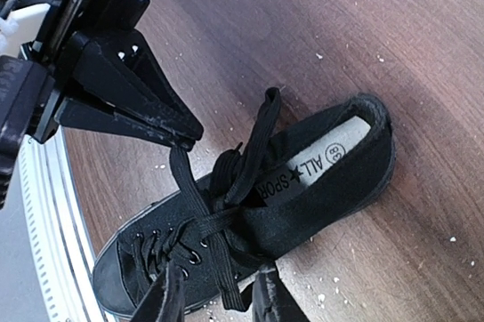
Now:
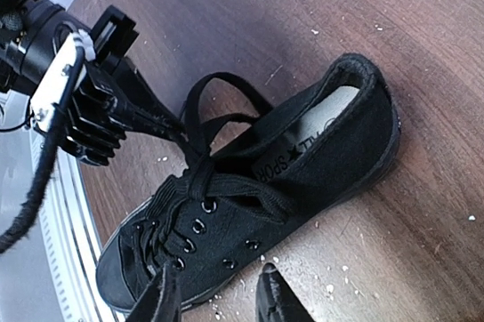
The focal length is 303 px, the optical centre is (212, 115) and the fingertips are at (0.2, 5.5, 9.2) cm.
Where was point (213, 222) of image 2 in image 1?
[220, 238]
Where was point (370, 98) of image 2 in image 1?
[379, 137]
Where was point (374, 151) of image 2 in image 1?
[374, 179]
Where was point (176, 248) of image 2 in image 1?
[181, 259]
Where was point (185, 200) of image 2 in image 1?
[195, 217]
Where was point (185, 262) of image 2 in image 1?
[189, 273]
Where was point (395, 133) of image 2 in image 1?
[392, 163]
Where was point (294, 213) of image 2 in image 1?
[298, 230]
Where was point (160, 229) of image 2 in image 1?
[164, 240]
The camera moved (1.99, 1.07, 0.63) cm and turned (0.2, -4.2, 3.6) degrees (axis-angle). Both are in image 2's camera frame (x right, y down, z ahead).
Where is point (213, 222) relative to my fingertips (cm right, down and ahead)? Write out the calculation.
Match in image 1: (220, 238)
Lens distortion: small
Corrected for the turn = (220, 238) rotated by (-0.2, 4.2, -3.6) degrees = (250, 238)
Parallax in x = 250 - 213 = 37 px
Pixels from centre = 250 - 212 = 38 px
Depth = (focal length * move right - pixels from centre * move ahead) / parallax = (303 * 1.99 - 38 * 0.63) / 37 = (602.97 - 23.94) / 37 = 579.03 / 37 = 15.6 cm
Right of the camera ~ 0.1 cm
Down from the camera ~ 5.8 cm
Offset = (right, down, depth) - fingertips = (0.1, 5.8, 15.6) - (0.2, 5.5, 9.2) = (-0.1, 0.3, 6.4) cm
If I closed now, would that point be between the fingertips? no
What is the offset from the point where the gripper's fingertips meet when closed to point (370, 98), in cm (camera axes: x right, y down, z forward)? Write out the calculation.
Match in image 1: (379, 137)
Lens distortion: too large to triangulate
Depth by eye ~ 10.6 cm
Right of the camera ~ 6.1 cm
Down from the camera ~ -0.7 cm
Offset = (right, down, depth) - fingertips = (6.1, -0.7, 10.6) - (0.2, 5.5, 9.2) = (5.9, -6.2, 1.4) cm
If I closed now, would that point be between the fingertips? no
